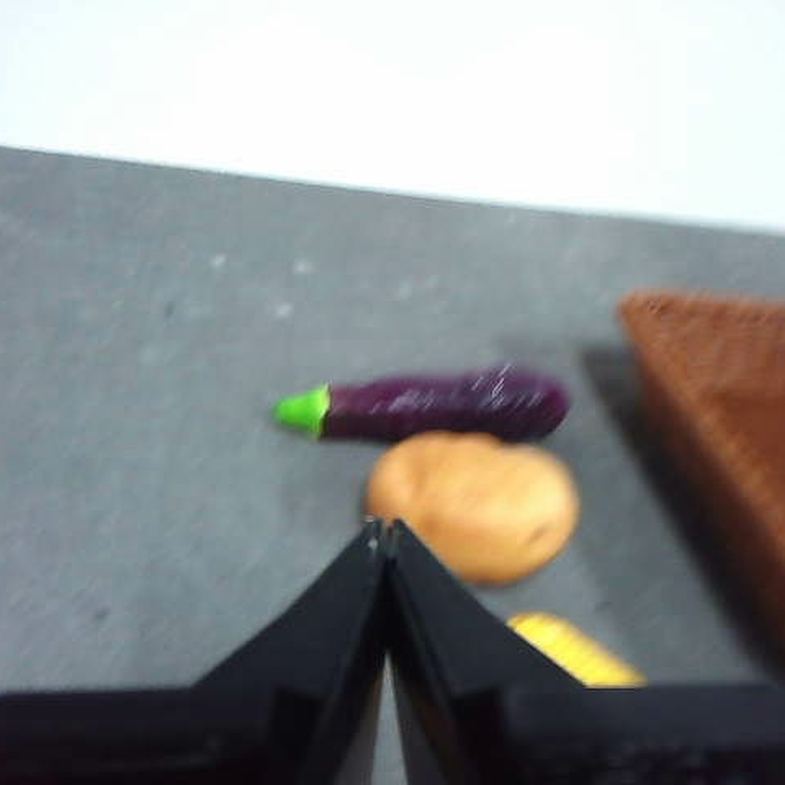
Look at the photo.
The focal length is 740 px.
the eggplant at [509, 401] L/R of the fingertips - right
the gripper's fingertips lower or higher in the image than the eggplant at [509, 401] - lower
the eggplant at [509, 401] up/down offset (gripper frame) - 77 millimeters down
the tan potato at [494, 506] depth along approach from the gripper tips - 159 millimeters
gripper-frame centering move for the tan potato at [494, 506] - 46 millimeters to the right / 81 millimeters down
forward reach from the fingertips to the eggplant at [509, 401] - 271 millimeters
